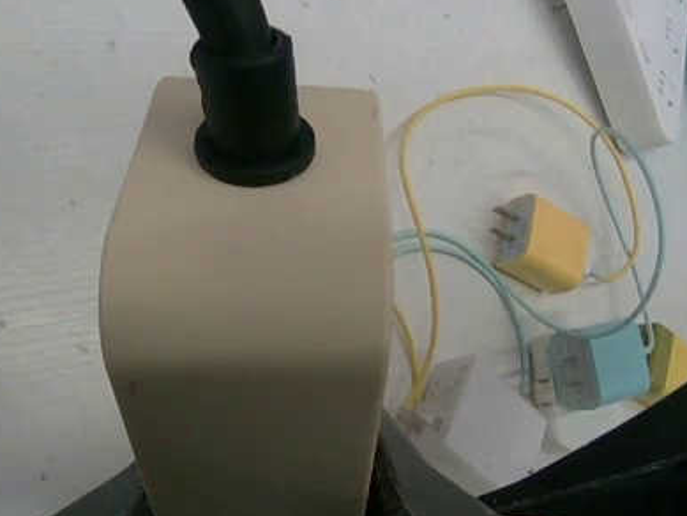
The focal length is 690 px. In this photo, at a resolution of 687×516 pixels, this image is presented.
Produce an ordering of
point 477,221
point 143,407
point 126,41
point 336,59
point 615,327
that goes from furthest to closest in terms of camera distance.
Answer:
point 477,221 > point 336,59 > point 615,327 > point 126,41 > point 143,407

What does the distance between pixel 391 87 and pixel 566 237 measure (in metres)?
0.124

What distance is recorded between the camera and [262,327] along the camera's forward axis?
0.069m

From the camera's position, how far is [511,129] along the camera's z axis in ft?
1.352

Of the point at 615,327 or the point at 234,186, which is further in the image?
the point at 615,327

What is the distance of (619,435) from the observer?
144 mm

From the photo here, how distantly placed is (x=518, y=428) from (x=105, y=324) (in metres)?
0.293

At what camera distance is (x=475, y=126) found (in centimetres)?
39.7

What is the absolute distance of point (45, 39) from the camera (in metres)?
0.280

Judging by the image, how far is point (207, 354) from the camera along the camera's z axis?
0.227 feet

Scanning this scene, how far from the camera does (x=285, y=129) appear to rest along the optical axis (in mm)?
78

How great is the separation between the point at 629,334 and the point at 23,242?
0.969ft

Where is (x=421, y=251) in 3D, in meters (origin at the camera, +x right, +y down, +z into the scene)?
(0.040, -0.003, 0.359)

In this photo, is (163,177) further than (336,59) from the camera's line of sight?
No

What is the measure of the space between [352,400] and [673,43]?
465 millimetres

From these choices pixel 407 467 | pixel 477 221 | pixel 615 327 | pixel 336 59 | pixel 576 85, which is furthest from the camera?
pixel 576 85

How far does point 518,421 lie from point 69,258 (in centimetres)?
21.7

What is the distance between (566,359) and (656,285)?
0.093 metres

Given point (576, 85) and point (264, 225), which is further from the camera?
point (576, 85)

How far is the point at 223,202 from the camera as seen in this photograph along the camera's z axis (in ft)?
0.252

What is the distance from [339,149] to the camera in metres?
0.085

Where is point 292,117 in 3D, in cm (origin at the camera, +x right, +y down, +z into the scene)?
(-0.6, -1.6, 7.9)

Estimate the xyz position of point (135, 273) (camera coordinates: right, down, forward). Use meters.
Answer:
(-0.021, 0.002, 0.069)
